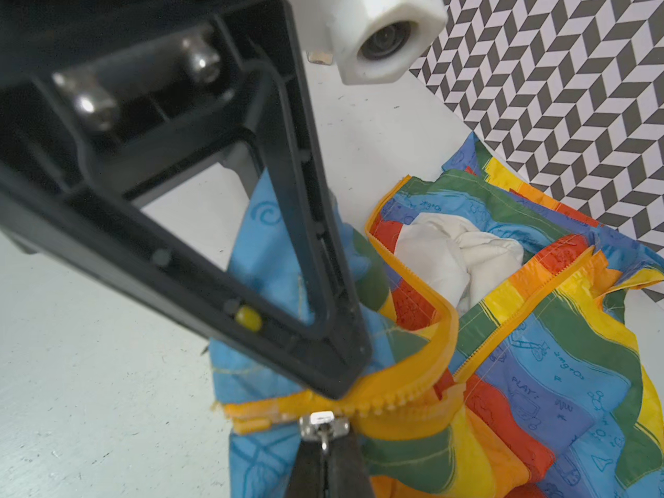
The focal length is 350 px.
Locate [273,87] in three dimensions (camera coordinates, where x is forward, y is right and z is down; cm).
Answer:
(7.6, -1.3, -3.3)

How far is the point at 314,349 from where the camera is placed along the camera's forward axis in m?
0.080

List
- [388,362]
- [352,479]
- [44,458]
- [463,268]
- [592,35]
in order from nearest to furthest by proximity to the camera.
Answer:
[352,479], [388,362], [44,458], [463,268], [592,35]

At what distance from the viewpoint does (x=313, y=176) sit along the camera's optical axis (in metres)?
0.081

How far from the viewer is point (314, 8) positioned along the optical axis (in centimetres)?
10.5

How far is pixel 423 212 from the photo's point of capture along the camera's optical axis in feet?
1.419

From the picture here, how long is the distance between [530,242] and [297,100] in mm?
424

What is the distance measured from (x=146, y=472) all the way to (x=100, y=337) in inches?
4.68

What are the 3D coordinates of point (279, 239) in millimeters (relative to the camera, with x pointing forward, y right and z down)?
(85, -13, -2)

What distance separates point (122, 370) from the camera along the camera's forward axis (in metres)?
0.289

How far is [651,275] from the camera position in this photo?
1.397ft

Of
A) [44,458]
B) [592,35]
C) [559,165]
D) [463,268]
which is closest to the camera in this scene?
[44,458]

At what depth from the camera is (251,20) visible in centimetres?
7.4

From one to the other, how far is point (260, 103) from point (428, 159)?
1.730 ft

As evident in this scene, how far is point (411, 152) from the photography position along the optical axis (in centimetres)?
57.6

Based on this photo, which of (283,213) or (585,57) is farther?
(585,57)

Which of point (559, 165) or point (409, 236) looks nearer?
point (409, 236)

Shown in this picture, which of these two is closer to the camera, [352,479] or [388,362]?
[352,479]

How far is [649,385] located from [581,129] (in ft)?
1.081

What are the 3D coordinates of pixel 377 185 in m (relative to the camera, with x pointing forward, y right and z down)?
(0.517, 0.067, -0.086)

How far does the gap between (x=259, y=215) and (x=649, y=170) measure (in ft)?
1.876

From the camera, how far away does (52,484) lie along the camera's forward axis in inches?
9.17

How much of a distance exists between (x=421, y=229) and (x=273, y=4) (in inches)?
13.71
